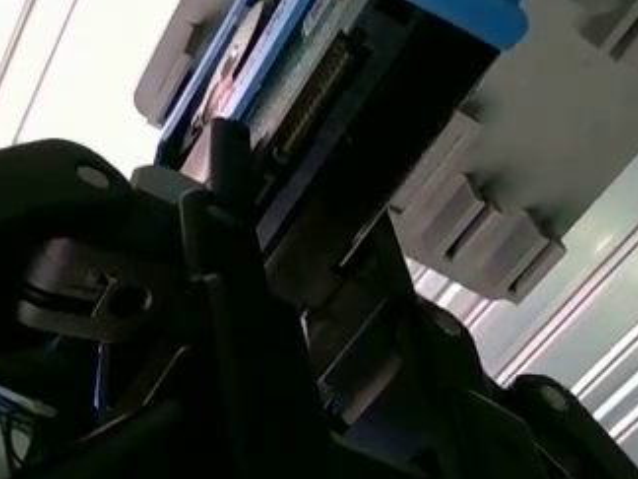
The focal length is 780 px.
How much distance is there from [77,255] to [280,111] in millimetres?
57

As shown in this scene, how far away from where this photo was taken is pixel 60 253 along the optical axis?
10.3 cm

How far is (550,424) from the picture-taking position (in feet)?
0.40

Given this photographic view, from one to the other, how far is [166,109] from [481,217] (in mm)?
147

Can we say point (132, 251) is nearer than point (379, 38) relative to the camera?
Yes

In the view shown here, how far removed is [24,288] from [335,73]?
63 mm

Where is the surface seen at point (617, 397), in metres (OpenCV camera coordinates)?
(0.162, 0.086, 0.443)

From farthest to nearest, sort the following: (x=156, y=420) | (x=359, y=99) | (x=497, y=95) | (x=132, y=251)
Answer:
1. (x=497, y=95)
2. (x=359, y=99)
3. (x=132, y=251)
4. (x=156, y=420)

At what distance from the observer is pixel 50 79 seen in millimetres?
342

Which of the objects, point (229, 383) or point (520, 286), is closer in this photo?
point (229, 383)

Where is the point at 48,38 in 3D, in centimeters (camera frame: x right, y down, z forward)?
(-11.9, -8.8, 33.2)

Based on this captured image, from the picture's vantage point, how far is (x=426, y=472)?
95 mm

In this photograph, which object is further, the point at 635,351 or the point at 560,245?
the point at 635,351

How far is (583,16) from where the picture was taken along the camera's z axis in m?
0.33

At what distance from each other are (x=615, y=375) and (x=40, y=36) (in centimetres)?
33.9

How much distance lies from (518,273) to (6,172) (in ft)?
0.97

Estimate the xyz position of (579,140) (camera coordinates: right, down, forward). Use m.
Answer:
(0.114, -0.043, 0.359)

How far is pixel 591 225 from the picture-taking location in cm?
38.8

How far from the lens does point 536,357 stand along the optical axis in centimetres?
42.6

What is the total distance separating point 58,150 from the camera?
0.361ft

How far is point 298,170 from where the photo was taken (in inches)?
5.32

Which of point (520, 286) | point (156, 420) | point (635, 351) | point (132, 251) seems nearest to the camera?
point (156, 420)

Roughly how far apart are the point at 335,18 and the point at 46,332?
0.08m
